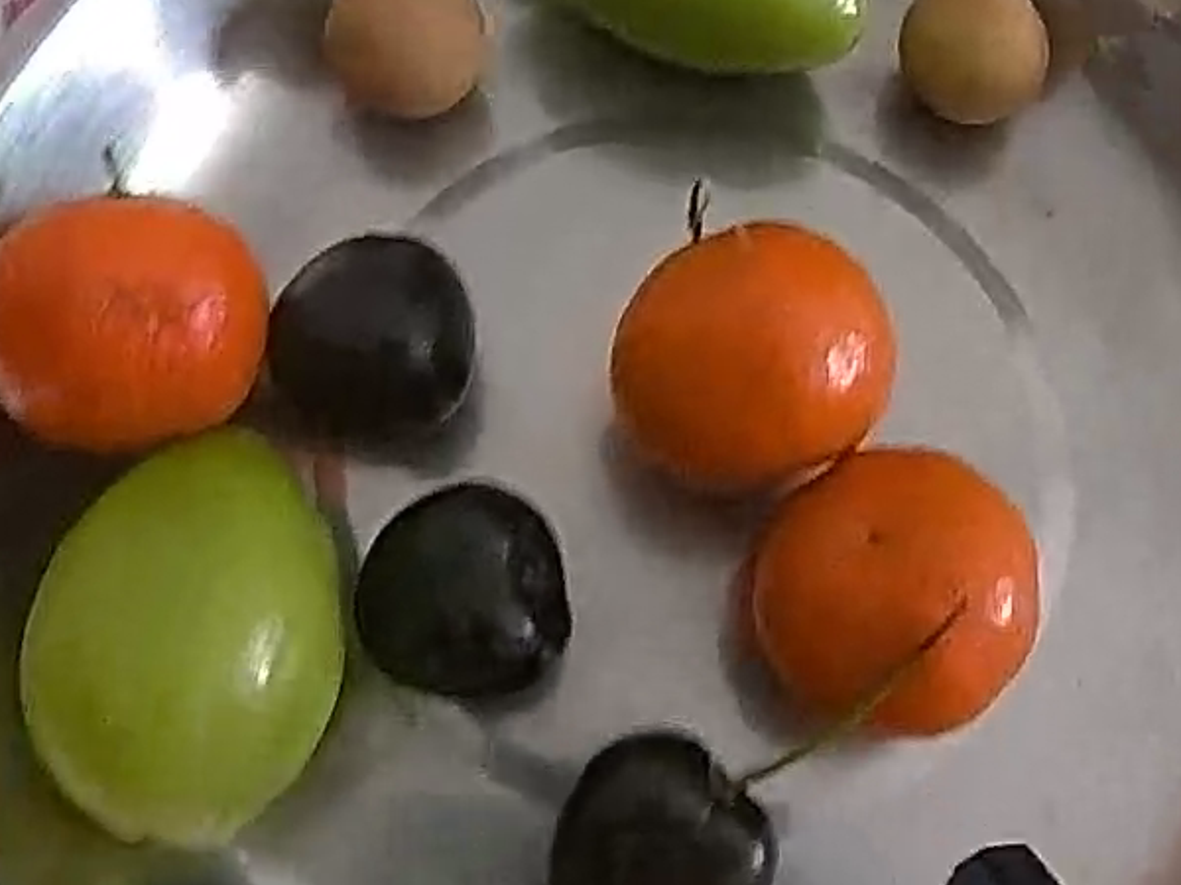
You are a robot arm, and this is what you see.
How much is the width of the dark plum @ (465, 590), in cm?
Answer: 2.6 centimetres
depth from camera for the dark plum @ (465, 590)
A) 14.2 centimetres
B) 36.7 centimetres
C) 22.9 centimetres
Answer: A
